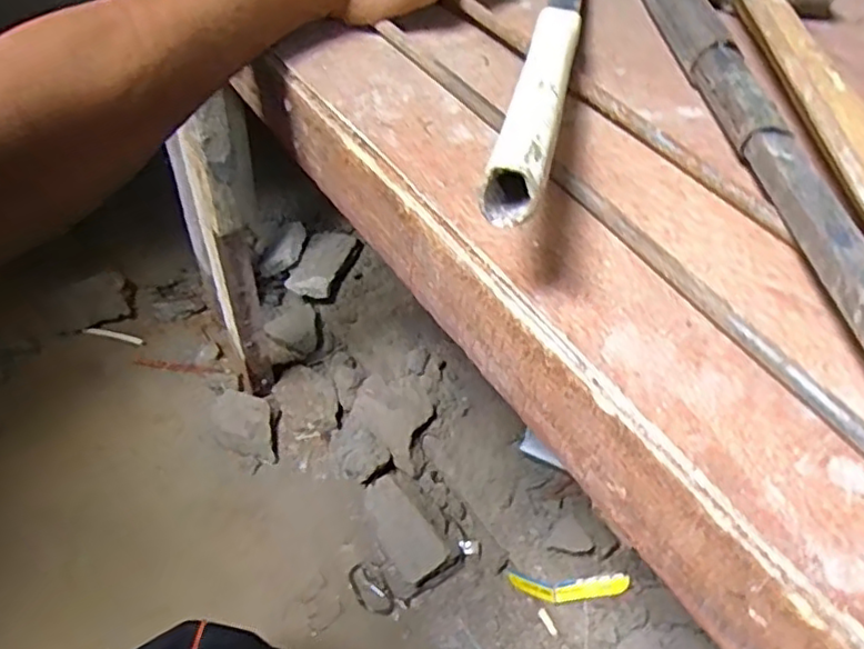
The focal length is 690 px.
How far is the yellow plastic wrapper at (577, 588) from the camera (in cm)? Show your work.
Endpoints: (508, 581), (631, 583)
Actual span ≈ 14.7 cm
Apparent span = √((631 - 508)² + (583 - 581)²) = 123 px
Depth = focal length · actual span / apparent span = 690 · 14.7 / 123 = 82.5 cm
